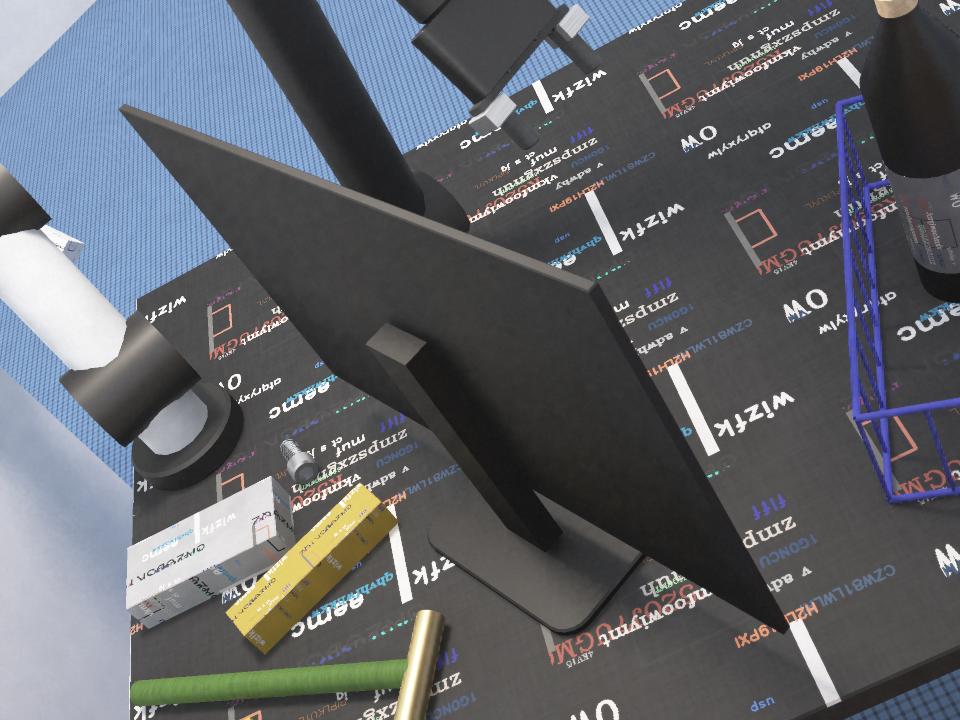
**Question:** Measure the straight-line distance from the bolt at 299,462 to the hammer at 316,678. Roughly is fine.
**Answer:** 27 centimetres

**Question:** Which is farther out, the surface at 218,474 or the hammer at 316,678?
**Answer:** the surface at 218,474

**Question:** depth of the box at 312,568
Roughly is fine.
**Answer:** 123 centimetres

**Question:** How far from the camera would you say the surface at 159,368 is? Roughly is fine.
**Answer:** 139 centimetres

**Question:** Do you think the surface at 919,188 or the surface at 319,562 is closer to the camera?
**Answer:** the surface at 919,188

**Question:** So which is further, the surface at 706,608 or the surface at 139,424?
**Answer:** the surface at 139,424

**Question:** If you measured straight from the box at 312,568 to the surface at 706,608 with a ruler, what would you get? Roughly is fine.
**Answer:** 39 centimetres

